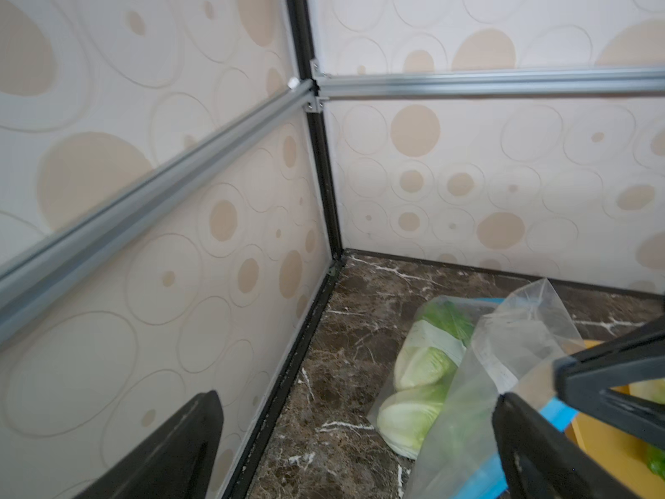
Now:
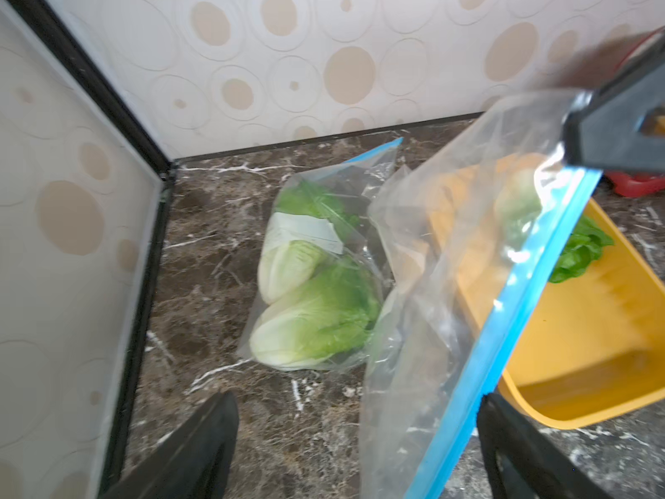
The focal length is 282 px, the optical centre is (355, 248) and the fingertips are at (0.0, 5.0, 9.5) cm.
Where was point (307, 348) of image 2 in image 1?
[423, 442]
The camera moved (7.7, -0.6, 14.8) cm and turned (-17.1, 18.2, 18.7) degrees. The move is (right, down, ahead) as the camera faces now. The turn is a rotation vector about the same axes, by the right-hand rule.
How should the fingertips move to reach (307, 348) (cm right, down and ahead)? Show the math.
In image 1: (423, 442)
Lens distortion: small
Corrected for the turn = (423, 442) rotated by (17.1, -18.2, -18.7) degrees = (366, 319)
Parallax in x = 366 - 307 = 59 px
Pixels from centre = 366 - 355 = 11 px
Depth = (focal length × move right - pixels from centre × move ahead) / parallax = (282 × 7.7 - 11 × 14.8) / 59 = (2171.4 - 162.8) / 59 = 2008.6 / 59 = 34.0 cm
Right of the camera ≈ -5.8 cm
Down from the camera ≈ 11.2 cm
From the fingertips = (right, down, depth) - fingertips = (-5.8, 11.2, 34.0) - (0.0, 5.0, 9.5) = (-5.8, 6.2, 24.5) cm
Would closing now pinch that exact spot? no
